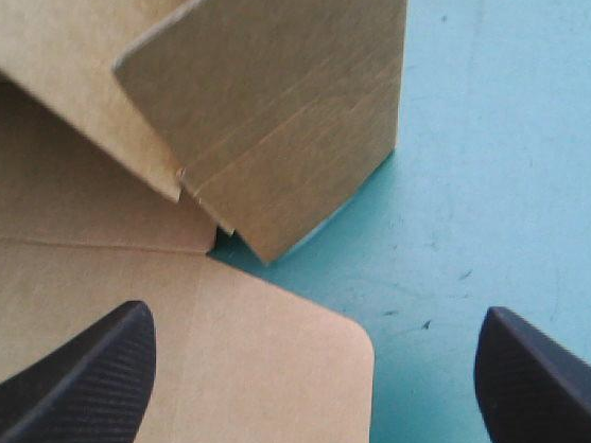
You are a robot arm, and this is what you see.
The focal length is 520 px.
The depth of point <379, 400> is 26.4 cm.
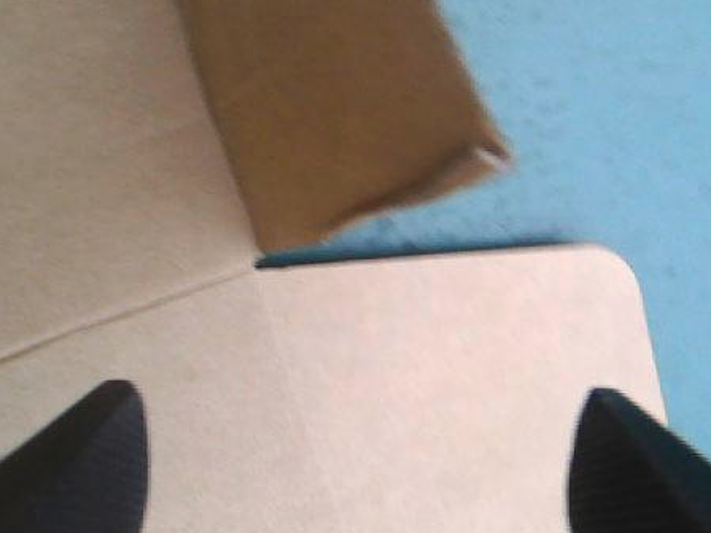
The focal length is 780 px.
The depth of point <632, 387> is 23.7 cm.
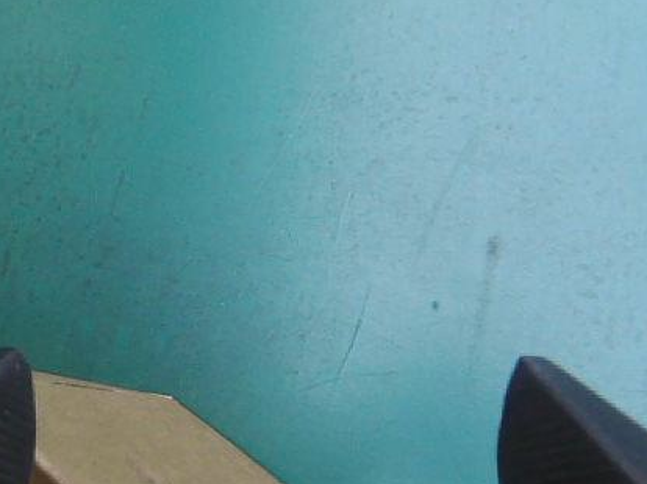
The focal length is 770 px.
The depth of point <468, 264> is 36.8 cm.
